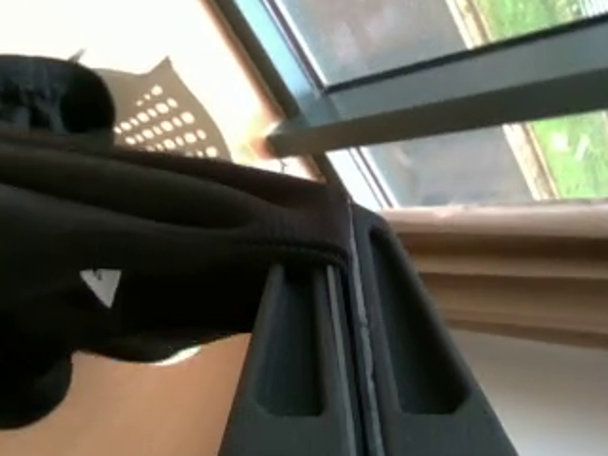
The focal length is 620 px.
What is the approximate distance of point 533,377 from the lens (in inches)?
38.45

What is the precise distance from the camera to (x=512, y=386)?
0.982m

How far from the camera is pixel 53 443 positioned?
1.040m

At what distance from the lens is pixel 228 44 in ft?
3.769

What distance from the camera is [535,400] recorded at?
3.088 ft

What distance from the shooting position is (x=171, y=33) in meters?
1.092

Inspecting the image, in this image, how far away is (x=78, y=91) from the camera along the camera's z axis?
72.5 cm

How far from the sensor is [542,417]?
0.915 metres

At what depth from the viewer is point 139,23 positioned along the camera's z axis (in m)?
1.050
